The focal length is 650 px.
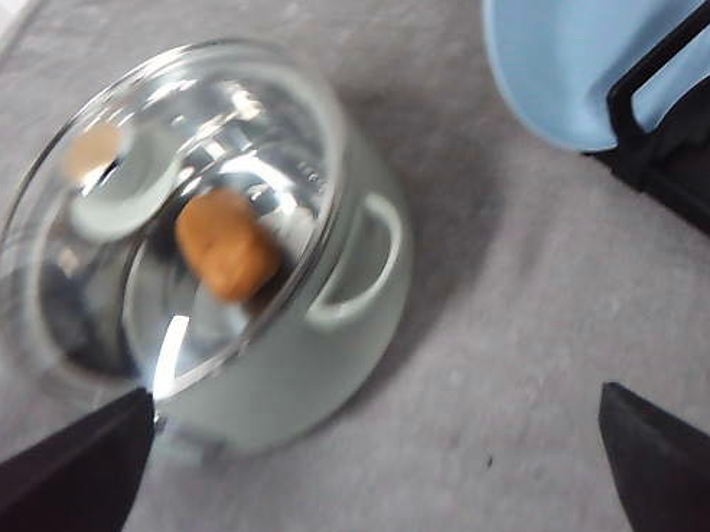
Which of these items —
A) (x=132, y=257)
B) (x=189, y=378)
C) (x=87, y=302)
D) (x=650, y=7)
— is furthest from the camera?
(x=132, y=257)

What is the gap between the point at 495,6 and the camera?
34.5cm

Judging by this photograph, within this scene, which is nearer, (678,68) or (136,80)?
(678,68)

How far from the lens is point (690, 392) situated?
361mm

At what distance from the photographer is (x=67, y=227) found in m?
0.449

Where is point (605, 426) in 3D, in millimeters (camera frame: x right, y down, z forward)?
(45, 29, 118)

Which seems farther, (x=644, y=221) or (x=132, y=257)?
(x=132, y=257)

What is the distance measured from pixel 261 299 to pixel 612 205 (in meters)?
0.240

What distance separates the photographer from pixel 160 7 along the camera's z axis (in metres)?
0.734

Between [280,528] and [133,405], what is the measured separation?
0.333 metres

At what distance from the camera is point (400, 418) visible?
41.9 cm

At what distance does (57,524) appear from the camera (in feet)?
0.290

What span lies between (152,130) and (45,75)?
499 mm

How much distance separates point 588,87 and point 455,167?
11.4 cm

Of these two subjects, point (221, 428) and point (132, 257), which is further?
point (132, 257)

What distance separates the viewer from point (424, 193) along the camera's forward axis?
1.597 ft

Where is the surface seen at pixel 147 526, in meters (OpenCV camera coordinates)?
(-0.142, 0.180, 0.462)

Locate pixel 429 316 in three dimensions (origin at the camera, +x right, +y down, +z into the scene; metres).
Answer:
(0.051, 0.034, 0.443)

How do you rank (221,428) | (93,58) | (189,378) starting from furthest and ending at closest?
1. (93,58)
2. (221,428)
3. (189,378)

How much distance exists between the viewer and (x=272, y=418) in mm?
375

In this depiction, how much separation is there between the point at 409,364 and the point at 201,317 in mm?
155

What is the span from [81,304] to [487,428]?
274mm

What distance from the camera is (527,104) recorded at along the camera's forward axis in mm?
383
